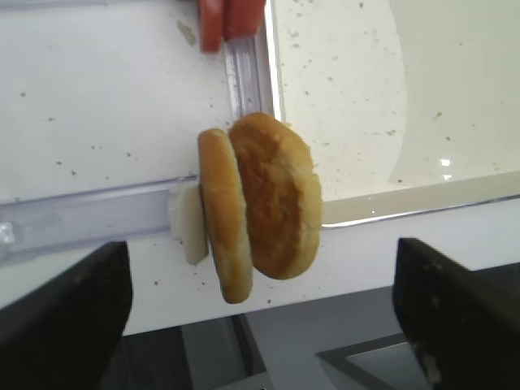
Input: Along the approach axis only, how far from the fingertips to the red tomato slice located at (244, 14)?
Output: roughly 9.2cm
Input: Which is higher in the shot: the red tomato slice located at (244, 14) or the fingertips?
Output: the red tomato slice located at (244, 14)
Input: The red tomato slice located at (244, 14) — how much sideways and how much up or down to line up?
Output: 0.7cm left / 7.2cm up
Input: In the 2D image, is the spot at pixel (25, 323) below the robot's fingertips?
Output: yes
